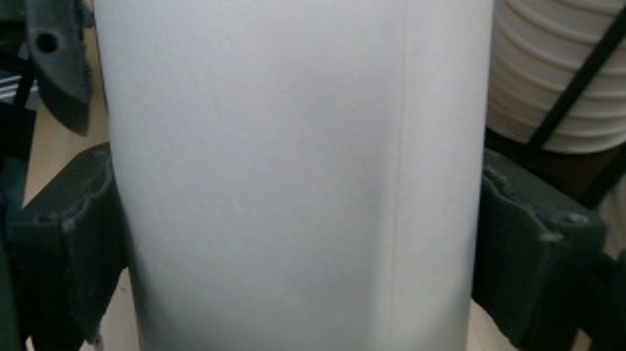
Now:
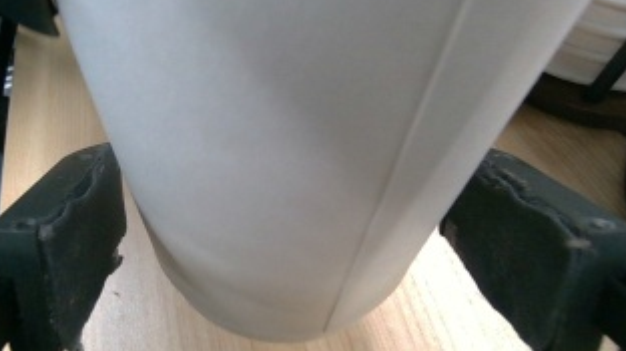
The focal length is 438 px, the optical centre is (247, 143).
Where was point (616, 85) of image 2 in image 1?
[545, 146]
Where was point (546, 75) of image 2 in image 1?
[494, 133]
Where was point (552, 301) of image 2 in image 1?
on the gripper
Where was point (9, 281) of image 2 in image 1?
on the gripper
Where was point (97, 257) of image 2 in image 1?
on the gripper
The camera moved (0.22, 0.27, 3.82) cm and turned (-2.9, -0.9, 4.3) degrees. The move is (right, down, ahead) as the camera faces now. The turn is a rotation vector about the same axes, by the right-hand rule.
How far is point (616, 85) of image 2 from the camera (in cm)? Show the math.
Match in image 1: (545, 146)
Lens distortion: small
Without the rotation = (545, 146) rotated by (2.9, 0.9, -4.3) degrees = (554, 101)
Disparity in x = 554 − 616 = -62 px
Pixels from centre = 554 − 247 = 307 px
Depth = (focal length × move right − pixels from centre × move ahead) ÷ disparity = (438 × 0.22 − 307 × 3.82) ÷ (-62) = (96.36 − 1172.74) ÷ (-62) = -1076.38 ÷ (-62) = 17.4 cm
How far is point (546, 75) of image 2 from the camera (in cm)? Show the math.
Match in image 1: (494, 133)
Lens distortion: small
Without the rotation = (494, 133) rotated by (2.9, 0.9, -4.3) degrees = (502, 92)
Disparity in x = 502 − 546 = -44 px
Pixels from centre = 502 − 247 = 255 px
Depth = (focal length × move right − pixels from centre × move ahead) ÷ disparity = (438 × 0.22 − 255 × 3.82) ÷ (-44) = (96.36 − 974.1) ÷ (-44) = -877.74 ÷ (-44) = 19.9 cm
